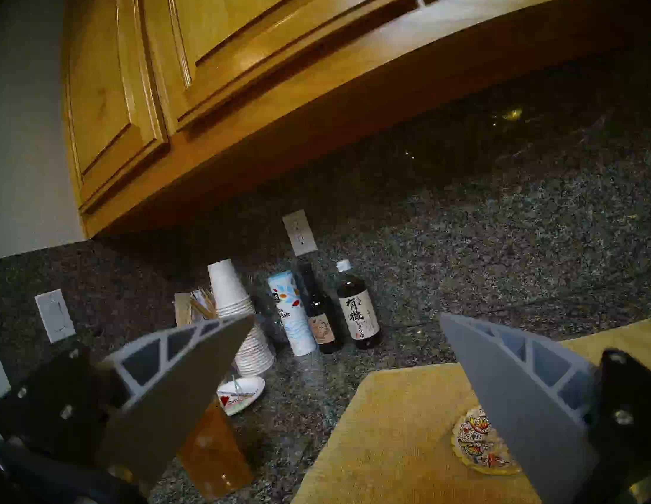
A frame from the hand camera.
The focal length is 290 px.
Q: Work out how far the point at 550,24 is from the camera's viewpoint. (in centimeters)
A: 28.1 cm.
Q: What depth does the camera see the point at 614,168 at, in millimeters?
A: 428 mm.
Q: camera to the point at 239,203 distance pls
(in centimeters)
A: Roughly 80.3 cm.
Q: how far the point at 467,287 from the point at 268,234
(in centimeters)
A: About 51.6 cm, straight-line.
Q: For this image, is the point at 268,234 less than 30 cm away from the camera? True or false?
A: false
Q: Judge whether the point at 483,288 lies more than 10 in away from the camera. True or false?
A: true
